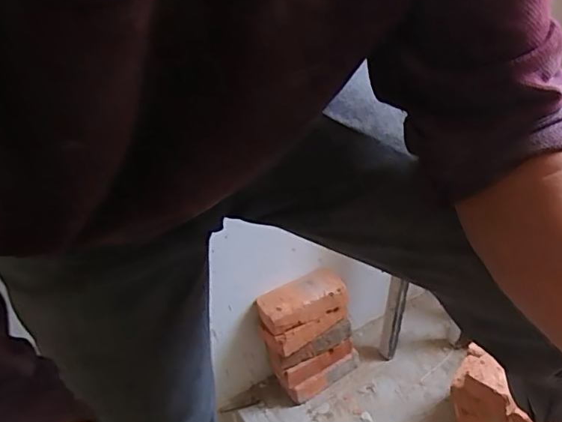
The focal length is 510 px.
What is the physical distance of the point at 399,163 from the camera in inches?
15.02

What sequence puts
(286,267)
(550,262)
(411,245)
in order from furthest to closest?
(286,267), (411,245), (550,262)

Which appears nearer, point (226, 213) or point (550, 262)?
point (550, 262)

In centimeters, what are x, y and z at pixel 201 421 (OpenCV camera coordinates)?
(-9.4, 25.7, 63.5)

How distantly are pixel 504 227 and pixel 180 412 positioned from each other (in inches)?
18.15

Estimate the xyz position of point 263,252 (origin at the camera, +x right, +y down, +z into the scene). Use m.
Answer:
(-0.029, 0.075, 0.936)

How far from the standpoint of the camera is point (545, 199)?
0.27 m

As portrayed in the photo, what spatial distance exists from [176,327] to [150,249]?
0.09 m

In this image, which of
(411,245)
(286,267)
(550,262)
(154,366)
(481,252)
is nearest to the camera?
(550,262)

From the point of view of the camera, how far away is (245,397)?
1034 millimetres

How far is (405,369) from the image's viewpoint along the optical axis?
103.7cm

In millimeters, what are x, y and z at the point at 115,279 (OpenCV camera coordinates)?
(-156, 67, 529)

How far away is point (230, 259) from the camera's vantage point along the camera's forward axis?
0.89 m

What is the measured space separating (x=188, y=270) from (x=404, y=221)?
0.28 meters

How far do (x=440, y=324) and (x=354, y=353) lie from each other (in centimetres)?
23.3

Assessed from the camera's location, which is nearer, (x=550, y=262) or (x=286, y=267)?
(x=550, y=262)

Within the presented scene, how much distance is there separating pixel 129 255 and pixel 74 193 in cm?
28.8

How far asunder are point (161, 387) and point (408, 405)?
0.57m

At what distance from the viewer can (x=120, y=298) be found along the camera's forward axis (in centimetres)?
53.3

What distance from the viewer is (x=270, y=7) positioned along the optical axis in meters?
0.23

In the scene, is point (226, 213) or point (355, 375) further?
point (355, 375)

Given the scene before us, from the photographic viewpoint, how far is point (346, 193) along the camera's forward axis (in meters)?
0.41

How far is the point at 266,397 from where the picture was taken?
3.392 feet
